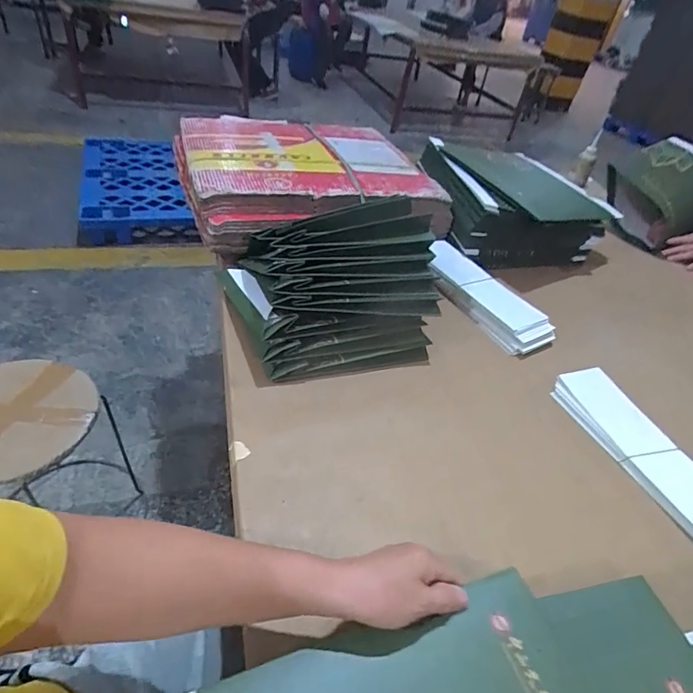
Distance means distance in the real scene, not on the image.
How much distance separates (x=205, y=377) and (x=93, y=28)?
174.3 cm

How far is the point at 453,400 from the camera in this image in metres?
0.725

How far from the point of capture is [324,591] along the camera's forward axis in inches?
13.85

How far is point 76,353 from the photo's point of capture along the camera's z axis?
1.479m

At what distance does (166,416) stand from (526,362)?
3.505 ft

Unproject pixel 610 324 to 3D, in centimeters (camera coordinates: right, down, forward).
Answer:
(51.5, -4.3, 89.4)

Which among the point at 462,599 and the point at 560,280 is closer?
the point at 462,599

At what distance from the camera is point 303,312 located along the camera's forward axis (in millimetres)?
636

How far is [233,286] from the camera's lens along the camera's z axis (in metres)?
0.746

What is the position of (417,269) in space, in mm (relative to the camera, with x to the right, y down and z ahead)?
(109, -118, 704)

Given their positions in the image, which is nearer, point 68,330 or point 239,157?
point 239,157

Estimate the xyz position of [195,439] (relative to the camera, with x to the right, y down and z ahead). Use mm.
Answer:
(-441, 273, 1344)

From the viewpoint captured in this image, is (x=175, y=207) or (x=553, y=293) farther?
(x=175, y=207)

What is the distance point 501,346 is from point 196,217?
578 mm

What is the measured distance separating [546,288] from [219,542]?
841 mm

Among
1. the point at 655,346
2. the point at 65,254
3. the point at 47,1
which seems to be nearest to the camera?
the point at 655,346

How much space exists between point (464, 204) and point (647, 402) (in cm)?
49.9

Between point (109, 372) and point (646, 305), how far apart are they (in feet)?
4.862

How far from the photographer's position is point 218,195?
0.764 meters

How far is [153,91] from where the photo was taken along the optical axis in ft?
7.796

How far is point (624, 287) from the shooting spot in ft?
3.258

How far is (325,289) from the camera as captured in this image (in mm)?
641

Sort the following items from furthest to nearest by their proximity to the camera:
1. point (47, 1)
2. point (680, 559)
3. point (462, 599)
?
point (47, 1) → point (680, 559) → point (462, 599)
